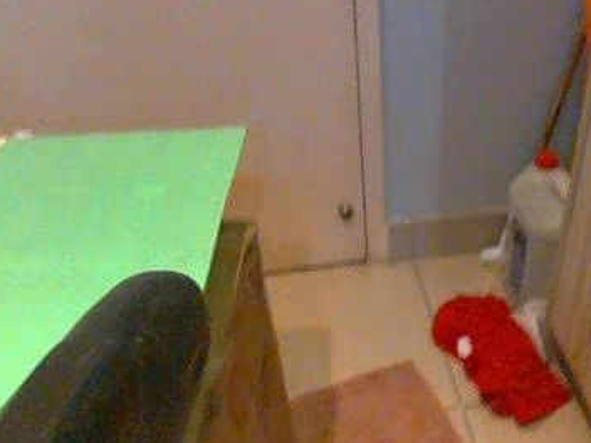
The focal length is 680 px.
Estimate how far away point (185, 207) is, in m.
0.520
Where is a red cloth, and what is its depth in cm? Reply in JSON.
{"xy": [507, 368], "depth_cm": 100.2}
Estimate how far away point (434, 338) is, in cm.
109.0
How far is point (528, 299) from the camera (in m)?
1.073
